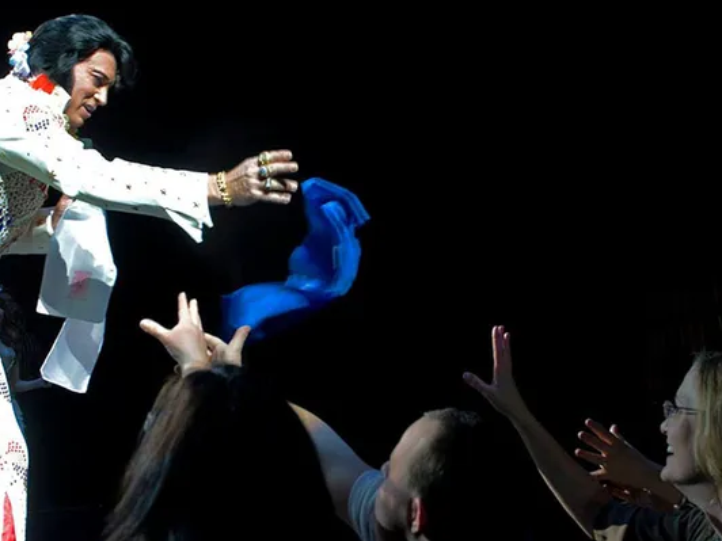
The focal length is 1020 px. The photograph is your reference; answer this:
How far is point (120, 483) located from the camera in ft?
3.76

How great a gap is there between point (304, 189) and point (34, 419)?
5.34 metres

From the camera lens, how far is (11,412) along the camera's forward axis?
88.7 inches

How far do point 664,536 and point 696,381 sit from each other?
302 millimetres

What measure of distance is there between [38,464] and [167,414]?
6546mm

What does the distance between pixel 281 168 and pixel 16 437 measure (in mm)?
851

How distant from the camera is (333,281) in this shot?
2654mm

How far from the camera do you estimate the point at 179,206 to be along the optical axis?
7.74ft

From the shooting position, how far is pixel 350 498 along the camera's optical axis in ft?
5.67

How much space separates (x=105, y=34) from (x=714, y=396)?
170 centimetres

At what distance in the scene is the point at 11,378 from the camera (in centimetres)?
700

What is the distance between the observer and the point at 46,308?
8.46 ft

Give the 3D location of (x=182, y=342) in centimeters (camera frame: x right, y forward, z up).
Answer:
(-30, 170, -12)

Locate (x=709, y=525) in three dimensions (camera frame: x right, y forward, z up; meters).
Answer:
(0.60, 1.76, -0.44)

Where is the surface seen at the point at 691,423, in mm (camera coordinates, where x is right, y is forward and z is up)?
(553, 1724, -257)

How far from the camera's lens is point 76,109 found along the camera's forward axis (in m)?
2.55

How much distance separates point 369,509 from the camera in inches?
65.1
